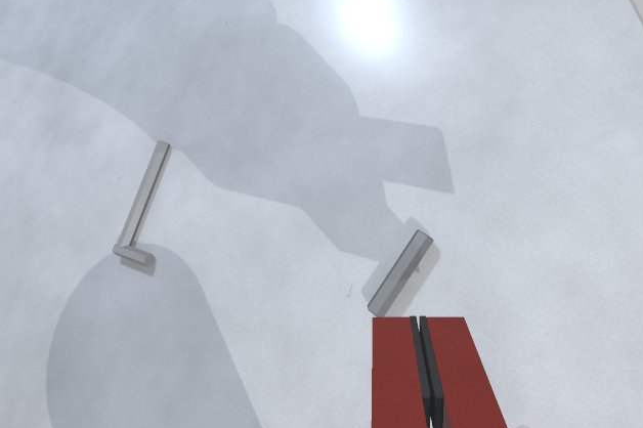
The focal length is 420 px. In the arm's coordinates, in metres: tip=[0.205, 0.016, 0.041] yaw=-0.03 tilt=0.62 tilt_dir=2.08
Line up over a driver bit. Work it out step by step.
Driver bit: at (399, 273)
Going straight down, the gripper lands at: (439, 328)
Offset right in the image ≈ -0.013 m
Offset up in the image ≈ 0.020 m
Image right, in the arm's axes = (cos(yaw), sin(yaw)) = (cos(-0.03), sin(-0.03)) = (1.000, -0.030)
Image up, in the arm's axes = (-sin(yaw), cos(yaw)) = (0.030, 1.000)
Move = offset right × image right + offset up × image up = -0.013 × (1.000, -0.030) + 0.020 × (0.030, 1.000) = (-0.012, 0.020) m
New position = tip + move = (0.205, 0.016) + (-0.012, 0.020) = (0.193, 0.036) m
Distance to move = √((-0.012)² + 0.020²) = 0.023 m
Lined up before the move (within 0.02 m)? 0.023 ≥ 0.02, so no
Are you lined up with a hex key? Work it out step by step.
Hex key: at (140, 208)
Going straight down, the gripper lands at: (439, 328)
Offset right in the image ≈ -0.152 m
Offset up in the image ≈ 0.058 m
Image right, in the arm's axes = (cos(yaw), sin(yaw)) = (cos(-0.03), sin(-0.03)) = (1.000, -0.030)
Image up, in the arm's axes = (-sin(yaw), cos(yaw)) = (0.030, 1.000)
Move = offset right × image right + offset up × image up = -0.152 × (1.000, -0.030) + 0.058 × (0.030, 1.000) = (-0.150, 0.063) m
New position = tip + move = (0.205, 0.016) + (-0.150, 0.063) = (0.055, 0.079) m
Distance to move = √((-0.150)² + 0.063²) = 0.163 m
Lined up (within 0.02 m)? 0.163 ≥ 0.02, so no
